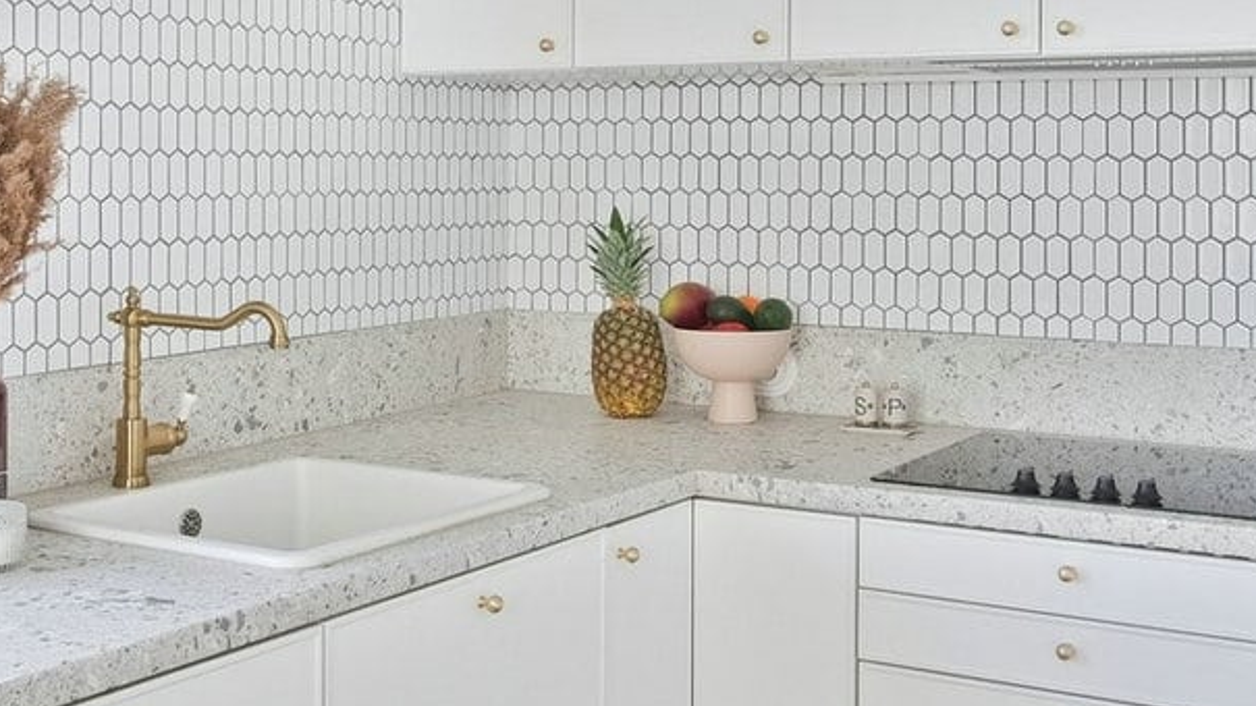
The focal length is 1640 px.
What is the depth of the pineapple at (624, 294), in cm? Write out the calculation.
Edge pixels: (619, 209), (621, 421)
Real size: about 38.2 cm
Size in the image = sqrt((621 - 619)^2 + (421 - 209)^2) = 212 px
Distance from the camera = focal length * real size / size in the image = 1640 * 38.2 / 212 = 295.5 cm
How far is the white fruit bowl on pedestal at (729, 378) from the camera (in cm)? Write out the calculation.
Edge pixels: (667, 345), (792, 345)
Real size: about 22.1 cm
Size in the image = 792 - 667 = 125 px
Distance from the camera = focal length * real size / size in the image = 1640 * 22.1 / 125 = 290.0 cm
